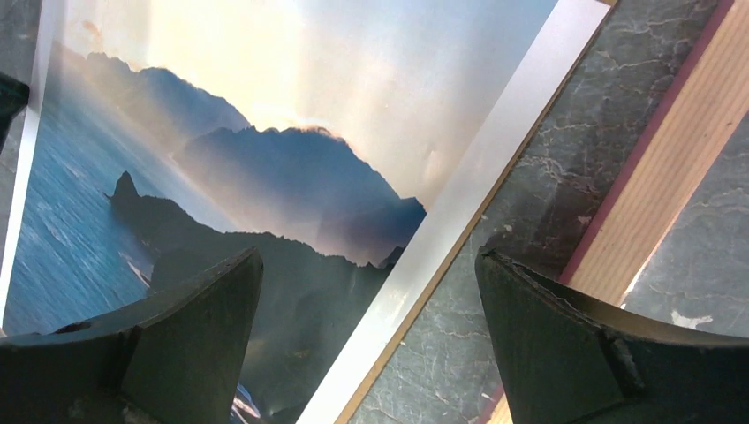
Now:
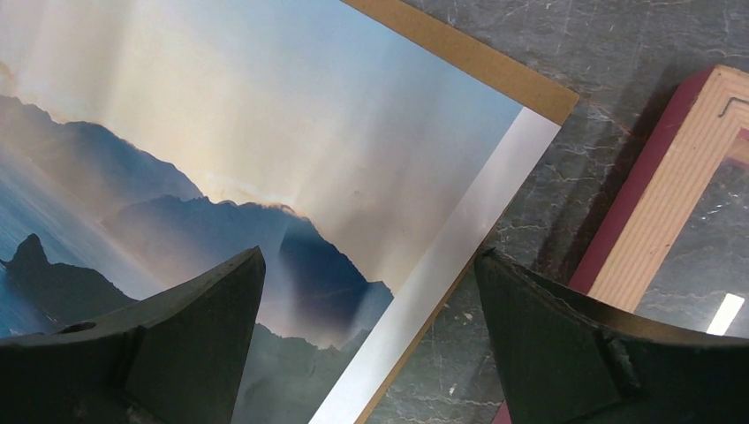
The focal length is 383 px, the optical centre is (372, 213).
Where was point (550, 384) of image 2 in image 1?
on the gripper
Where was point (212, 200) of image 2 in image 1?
[258, 129]
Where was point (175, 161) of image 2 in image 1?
[226, 95]
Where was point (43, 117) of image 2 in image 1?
[124, 68]
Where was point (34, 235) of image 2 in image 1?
[127, 172]
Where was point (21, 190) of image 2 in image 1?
[115, 134]
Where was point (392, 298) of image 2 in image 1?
[425, 214]
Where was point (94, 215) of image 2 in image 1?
[167, 151]
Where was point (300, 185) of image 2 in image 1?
[334, 104]
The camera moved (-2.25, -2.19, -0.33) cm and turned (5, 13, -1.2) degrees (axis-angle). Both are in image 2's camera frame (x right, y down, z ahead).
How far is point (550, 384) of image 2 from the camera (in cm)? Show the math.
Same point in image 1: it moves with the camera, so can't triangulate
Estimated depth ≈ 8.7 cm
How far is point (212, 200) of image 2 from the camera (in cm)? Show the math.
Same point in image 1: (258, 129)
Lens distortion: small
Without the rotation = (258, 129) rotated by (-5, -13, 1.2) degrees = (159, 153)
Parallax in x = 159 - 212 = -53 px
Pixels from centre = 159 - 372 = -213 px
Depth = (focal length × move right - pixels from centre × move ahead) / parallax = (383 × (-2.25) - (-213) × (-0.33)) / (-53) = (-861.75 - 70.29) / (-53) = -932.04 / (-53) = 17.6 cm
